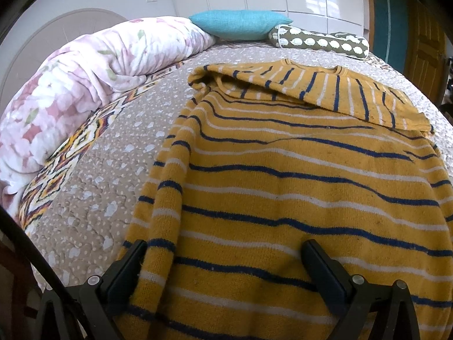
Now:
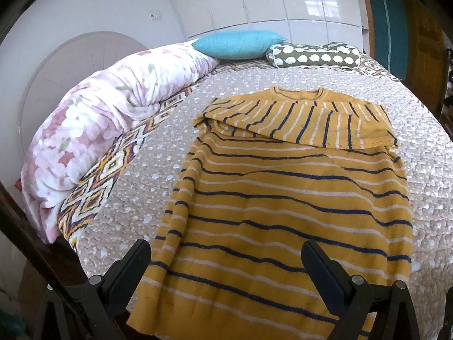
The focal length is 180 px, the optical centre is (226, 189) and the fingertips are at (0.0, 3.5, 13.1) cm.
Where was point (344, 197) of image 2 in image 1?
[410, 183]
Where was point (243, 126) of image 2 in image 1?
[262, 82]
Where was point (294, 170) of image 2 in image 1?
[344, 140]
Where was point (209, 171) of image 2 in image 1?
[211, 138]
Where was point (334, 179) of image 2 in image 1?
[395, 158]
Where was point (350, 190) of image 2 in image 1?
[414, 174]
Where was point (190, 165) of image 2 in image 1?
[184, 126]
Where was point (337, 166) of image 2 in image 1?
[393, 142]
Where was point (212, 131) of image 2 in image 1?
[214, 90]
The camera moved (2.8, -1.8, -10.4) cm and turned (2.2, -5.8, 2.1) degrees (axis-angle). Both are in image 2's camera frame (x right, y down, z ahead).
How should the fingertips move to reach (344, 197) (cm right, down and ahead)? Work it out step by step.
Match in image 1: (410, 183)
Lens distortion: too large to triangulate
Depth by eye ≈ 18.1 cm
Right of the camera ≈ 14.2 cm
Down from the camera ≈ 1.0 cm
Offset = (right, down, depth) − fingertips = (14.2, 1.0, 18.1) − (0.0, 3.5, 13.1) = (14.2, -2.5, 5.0) cm
Between the fingers? no
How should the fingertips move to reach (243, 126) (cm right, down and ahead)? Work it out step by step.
Match in image 1: (262, 82)
Lens distortion: too large to triangulate
Depth by eye ≈ 29.3 cm
Right of the camera ≈ 3.0 cm
Down from the camera ≈ -10.7 cm
Offset = (right, down, depth) − fingertips = (3.0, -10.7, 29.3) − (0.0, 3.5, 13.1) = (3.0, -14.2, 16.2) cm
Between the fingers? no
